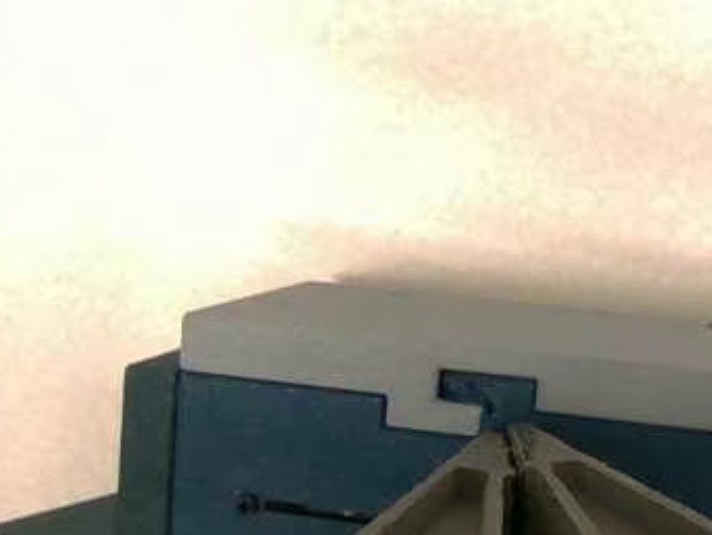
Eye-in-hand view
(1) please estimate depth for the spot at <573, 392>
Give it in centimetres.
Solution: Its depth is about 14.7 centimetres.
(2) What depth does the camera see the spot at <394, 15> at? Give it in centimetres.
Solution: Somewhere near 23.8 centimetres.
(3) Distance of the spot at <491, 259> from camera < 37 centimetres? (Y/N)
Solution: Y
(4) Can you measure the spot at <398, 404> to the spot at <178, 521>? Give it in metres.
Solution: I'd say 0.046 metres.
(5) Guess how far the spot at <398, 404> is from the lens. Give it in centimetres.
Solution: It's roughly 15.3 centimetres from the lens.
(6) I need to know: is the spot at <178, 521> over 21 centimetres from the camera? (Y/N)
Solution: N
